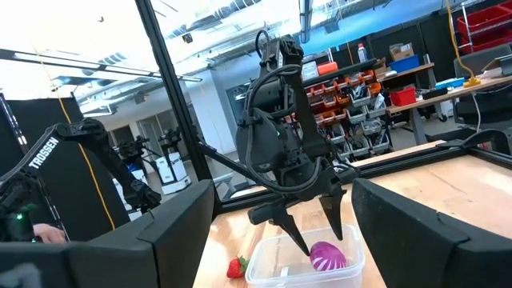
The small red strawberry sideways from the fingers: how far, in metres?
0.047 m to the left
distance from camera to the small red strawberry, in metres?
0.467 m
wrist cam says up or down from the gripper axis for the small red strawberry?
Down
